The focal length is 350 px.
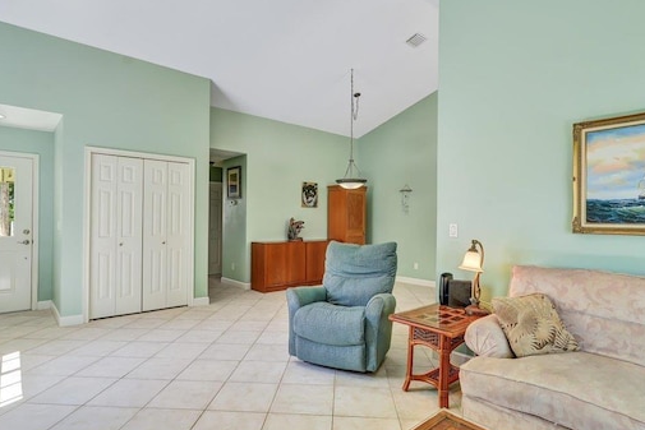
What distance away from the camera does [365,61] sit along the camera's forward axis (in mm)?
5088

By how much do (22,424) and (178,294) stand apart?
273 centimetres

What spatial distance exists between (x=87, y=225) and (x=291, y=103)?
139 inches

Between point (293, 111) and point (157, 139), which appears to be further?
point (293, 111)

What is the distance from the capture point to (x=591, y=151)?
2371 mm

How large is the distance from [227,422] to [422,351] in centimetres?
196

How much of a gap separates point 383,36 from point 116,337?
4.78 metres

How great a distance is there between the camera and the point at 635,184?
2.22 metres

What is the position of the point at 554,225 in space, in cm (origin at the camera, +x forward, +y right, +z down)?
(255, 170, 8)

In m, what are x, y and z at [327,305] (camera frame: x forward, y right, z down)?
(3.03, 0.04, 0.80)

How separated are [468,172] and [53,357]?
4.00 meters

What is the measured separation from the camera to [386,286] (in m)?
3.14

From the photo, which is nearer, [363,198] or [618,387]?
[618,387]

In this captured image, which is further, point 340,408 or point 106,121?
point 106,121

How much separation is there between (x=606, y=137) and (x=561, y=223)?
2.08 ft

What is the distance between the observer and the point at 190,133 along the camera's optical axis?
191 inches

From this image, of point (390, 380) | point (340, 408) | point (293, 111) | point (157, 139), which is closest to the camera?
point (340, 408)

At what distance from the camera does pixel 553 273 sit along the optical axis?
2300mm

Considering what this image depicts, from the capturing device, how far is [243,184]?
6.14 m

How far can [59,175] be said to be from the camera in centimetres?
422

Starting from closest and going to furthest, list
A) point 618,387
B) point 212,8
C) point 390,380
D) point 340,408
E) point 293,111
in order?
1. point 618,387
2. point 340,408
3. point 390,380
4. point 212,8
5. point 293,111

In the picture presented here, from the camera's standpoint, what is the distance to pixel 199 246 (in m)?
4.99

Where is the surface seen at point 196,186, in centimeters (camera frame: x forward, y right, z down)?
(491, -178, -39)
